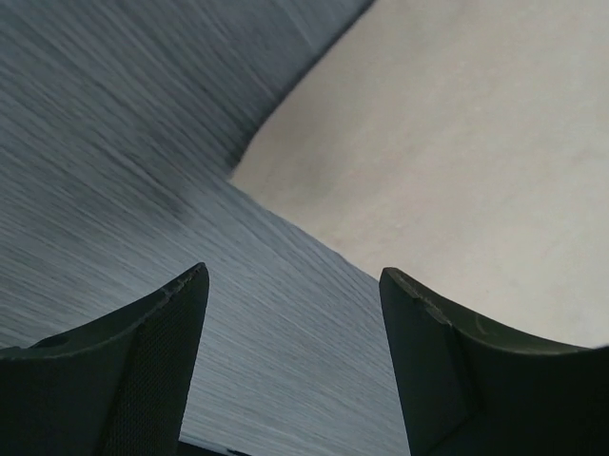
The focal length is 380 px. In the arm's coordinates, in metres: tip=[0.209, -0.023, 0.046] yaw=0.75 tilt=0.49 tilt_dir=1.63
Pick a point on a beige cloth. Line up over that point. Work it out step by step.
Beige cloth: at (439, 151)
Where the gripper would land: (271, 231)
Offset right in the image ≈ 0.087 m
Offset up in the image ≈ 0.034 m
Image right, in the arm's axes = (cos(yaw), sin(yaw)) = (cos(0.75), sin(0.75)) = (0.732, 0.682)
Image up, in the arm's axes = (-sin(yaw), cos(yaw)) = (-0.682, 0.732)
Move = offset right · image right + offset up · image up = 0.087 · (0.732, 0.682) + 0.034 · (-0.682, 0.732) = (0.040, 0.084) m
Target = tip + move = (0.209, -0.023) + (0.040, 0.084) = (0.249, 0.061) m
Length of the move = √(0.040² + 0.084²) = 0.093 m
Already lined up (within 0.02 m)? 0.093 ≥ 0.02, so no
